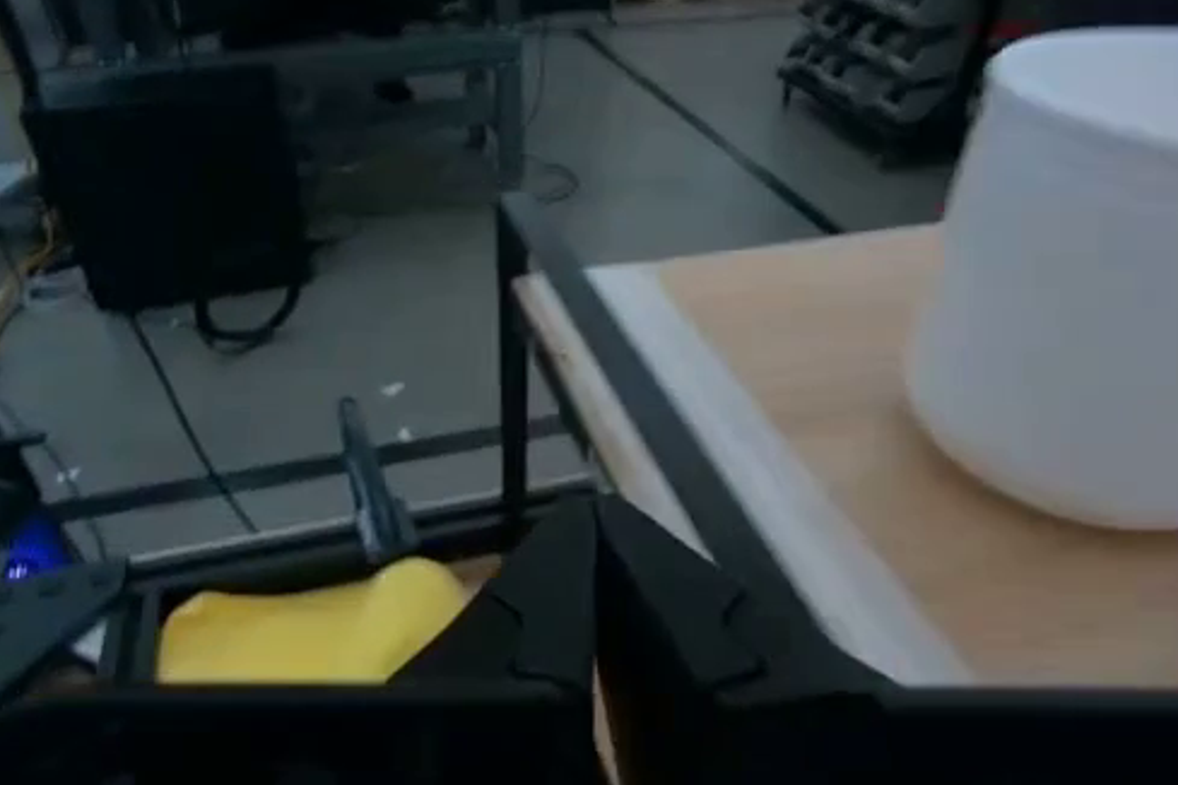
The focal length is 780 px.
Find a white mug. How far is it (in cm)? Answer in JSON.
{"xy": [1102, 357], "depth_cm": 17.2}
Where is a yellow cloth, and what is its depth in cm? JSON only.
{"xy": [340, 634], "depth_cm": 31.5}
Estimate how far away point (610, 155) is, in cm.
301.7
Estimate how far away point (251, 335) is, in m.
2.08
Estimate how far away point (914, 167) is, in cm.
288.9
